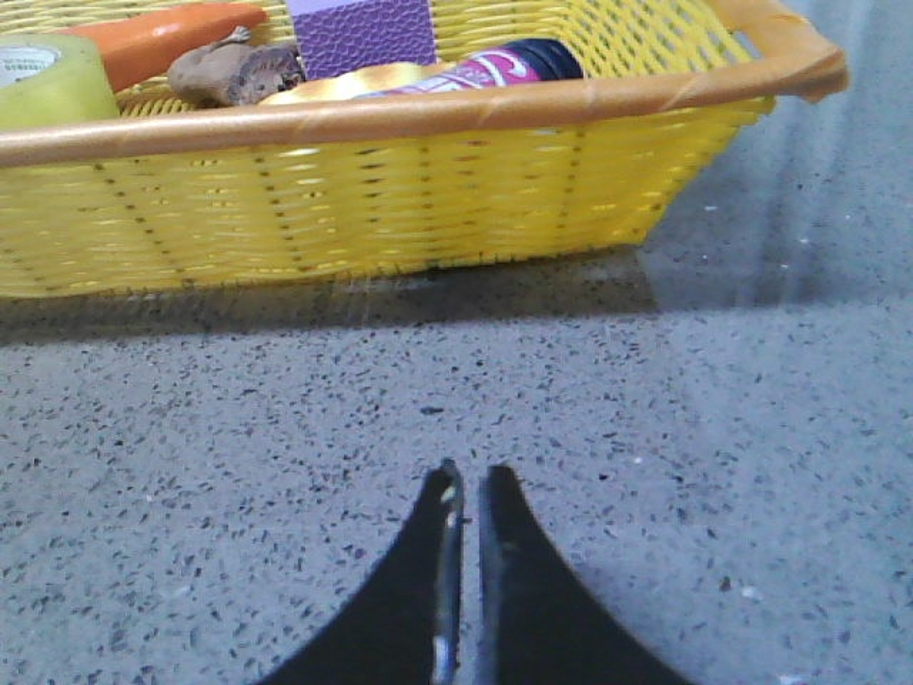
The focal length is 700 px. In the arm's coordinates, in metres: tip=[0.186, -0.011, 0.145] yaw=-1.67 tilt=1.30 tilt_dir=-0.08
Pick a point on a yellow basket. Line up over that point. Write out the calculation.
Yellow basket: at (358, 201)
Where the gripper would land: (486, 643)
Offset right in the image ≈ -0.025 m
Offset up in the image ≈ 0.101 m
Image right, in the arm's axes = (cos(yaw), sin(yaw)) = (cos(-1.67), sin(-1.67)) = (-0.099, -0.995)
Image up, in the arm's axes = (-sin(yaw), cos(yaw)) = (0.995, -0.099)
Move = offset right × image right + offset up × image up = -0.025 × (-0.099, -0.995) + 0.101 × (0.995, -0.099) = (0.103, 0.015) m
New position = tip + move = (0.186, -0.011) + (0.103, 0.015) = (0.289, 0.004) m
Distance to move = √(0.103² + 0.015²) = 0.104 m
Lined up already (within 0.02 m)? 0.104 ≥ 0.02, so no
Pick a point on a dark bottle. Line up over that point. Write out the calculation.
Dark bottle: at (500, 64)
Where the gripper would land: (486, 643)
Offset right in the image ≈ 0.019 m
Offset up in the image ≈ 0.164 m
Image right, in the arm's axes = (cos(yaw), sin(yaw)) = (cos(-1.67), sin(-1.67)) = (-0.099, -0.995)
Image up, in the arm's axes = (-sin(yaw), cos(yaw)) = (0.995, -0.099)
Move = offset right × image right + offset up × image up = 0.019 × (-0.099, -0.995) + 0.164 × (0.995, -0.099) = (0.161, -0.035) m
New position = tip + move = (0.186, -0.011) + (0.161, -0.035) = (0.347, -0.046) m
Distance to move = √(0.161² + (-0.035)²) = 0.165 m
Lined up already (within 0.02 m)? 0.165 ≥ 0.02, so no
